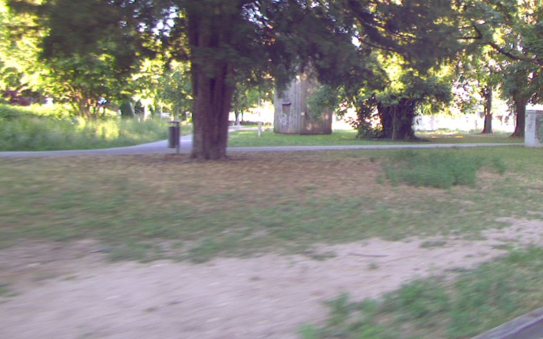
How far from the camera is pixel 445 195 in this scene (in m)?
9.23

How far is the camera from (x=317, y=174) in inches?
423

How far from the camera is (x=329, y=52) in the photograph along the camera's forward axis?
968 centimetres

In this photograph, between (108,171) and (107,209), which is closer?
(107,209)

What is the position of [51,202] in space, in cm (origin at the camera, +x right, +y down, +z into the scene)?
(-285, 39, 753)

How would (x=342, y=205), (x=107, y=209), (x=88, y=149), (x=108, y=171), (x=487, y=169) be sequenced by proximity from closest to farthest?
(x=107, y=209) < (x=342, y=205) < (x=108, y=171) < (x=487, y=169) < (x=88, y=149)

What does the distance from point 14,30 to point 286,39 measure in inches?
294

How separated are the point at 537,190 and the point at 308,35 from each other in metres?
5.08

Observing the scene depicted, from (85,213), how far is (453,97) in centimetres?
2658

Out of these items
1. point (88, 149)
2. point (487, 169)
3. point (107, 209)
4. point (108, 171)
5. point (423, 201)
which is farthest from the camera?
point (88, 149)

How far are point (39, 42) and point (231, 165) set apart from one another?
14.6ft

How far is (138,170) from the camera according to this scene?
10.6 metres

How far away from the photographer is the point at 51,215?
22.6 ft

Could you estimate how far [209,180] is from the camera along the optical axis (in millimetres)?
9521

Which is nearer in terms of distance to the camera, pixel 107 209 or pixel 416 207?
pixel 107 209

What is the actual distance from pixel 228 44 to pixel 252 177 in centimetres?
282

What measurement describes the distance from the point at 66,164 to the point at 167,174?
337 centimetres

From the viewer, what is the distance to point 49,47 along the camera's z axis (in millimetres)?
11427

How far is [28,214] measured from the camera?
6935 mm

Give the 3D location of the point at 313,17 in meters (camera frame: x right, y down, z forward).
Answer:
(0.94, -3.22, 11.92)

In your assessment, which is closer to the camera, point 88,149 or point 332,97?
point 88,149

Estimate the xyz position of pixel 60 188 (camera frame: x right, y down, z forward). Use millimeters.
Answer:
(-3116, 259, 8605)

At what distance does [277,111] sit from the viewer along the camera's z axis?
40593 millimetres
